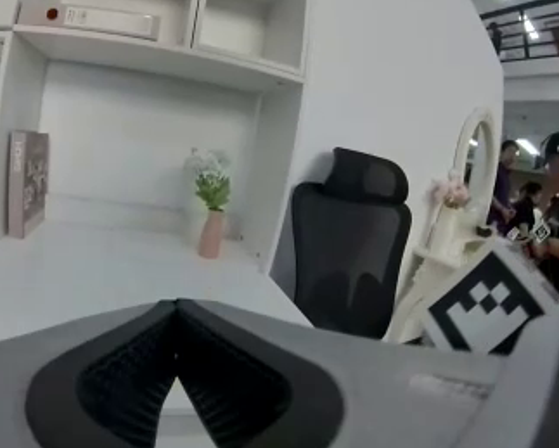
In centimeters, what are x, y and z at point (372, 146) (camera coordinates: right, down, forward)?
(40.3, -31.0, 111.1)

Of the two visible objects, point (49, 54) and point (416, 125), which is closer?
point (49, 54)

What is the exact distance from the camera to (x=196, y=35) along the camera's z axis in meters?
0.455

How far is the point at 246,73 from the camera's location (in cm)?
58.3

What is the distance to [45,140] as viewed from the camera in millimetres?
501

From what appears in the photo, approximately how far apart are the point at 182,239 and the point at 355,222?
2.035ft

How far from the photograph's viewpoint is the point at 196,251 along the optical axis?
73.0 centimetres

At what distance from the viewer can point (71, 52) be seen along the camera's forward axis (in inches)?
16.51

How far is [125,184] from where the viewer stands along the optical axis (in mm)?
693

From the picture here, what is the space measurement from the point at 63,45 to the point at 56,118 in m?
0.247

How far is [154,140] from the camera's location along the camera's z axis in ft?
2.279

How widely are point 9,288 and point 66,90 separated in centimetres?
58.2

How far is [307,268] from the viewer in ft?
3.099

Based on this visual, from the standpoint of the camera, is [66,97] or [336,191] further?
[336,191]

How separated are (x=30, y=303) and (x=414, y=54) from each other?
5.397 ft

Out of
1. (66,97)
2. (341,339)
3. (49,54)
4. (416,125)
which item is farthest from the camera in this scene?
(416,125)

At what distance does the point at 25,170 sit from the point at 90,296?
1.175ft

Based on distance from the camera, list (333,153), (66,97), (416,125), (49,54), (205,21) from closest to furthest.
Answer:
(49,54), (66,97), (205,21), (333,153), (416,125)

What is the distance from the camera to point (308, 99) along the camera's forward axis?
0.900 m

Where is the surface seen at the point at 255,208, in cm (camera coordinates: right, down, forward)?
(-7.3, -4.8, 82.8)

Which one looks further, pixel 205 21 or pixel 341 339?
pixel 205 21

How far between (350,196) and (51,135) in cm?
103.1

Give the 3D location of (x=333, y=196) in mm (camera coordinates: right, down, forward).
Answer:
(191, -94, 966)
